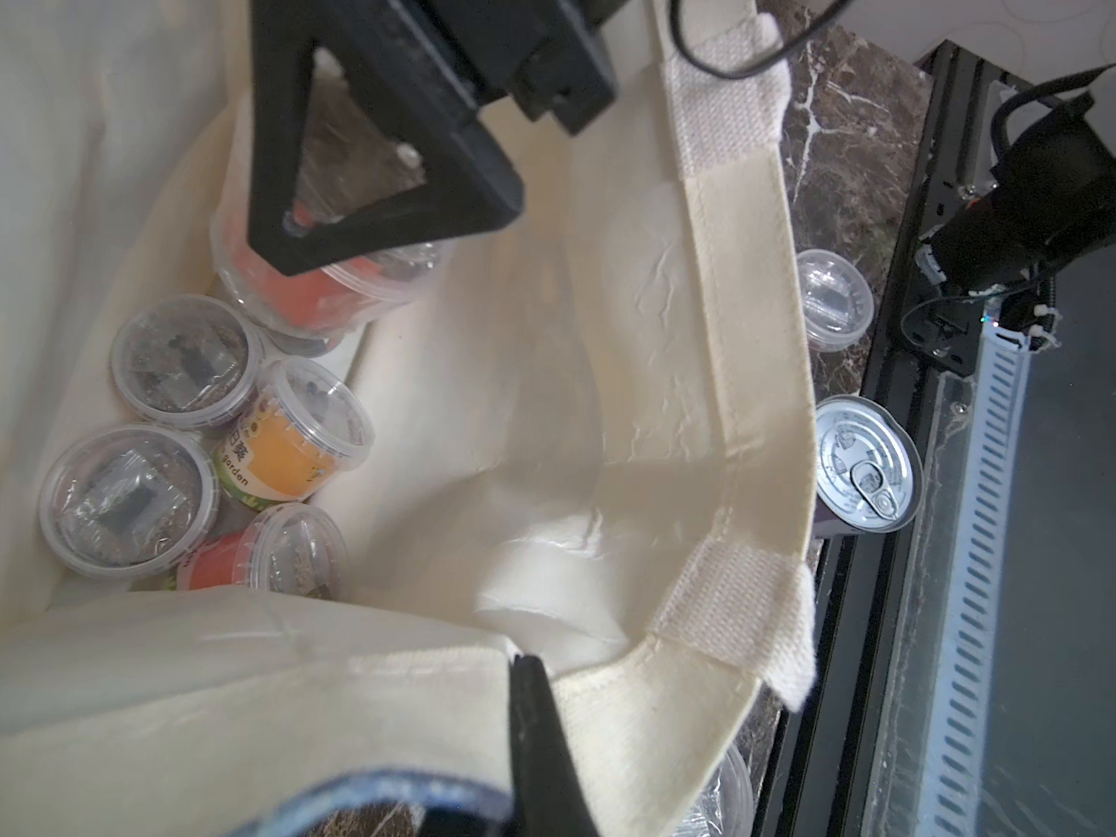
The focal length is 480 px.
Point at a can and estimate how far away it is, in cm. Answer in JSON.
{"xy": [868, 471], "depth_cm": 27.4}
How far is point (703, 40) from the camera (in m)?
0.141
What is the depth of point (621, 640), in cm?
12.6
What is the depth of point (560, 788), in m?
0.063
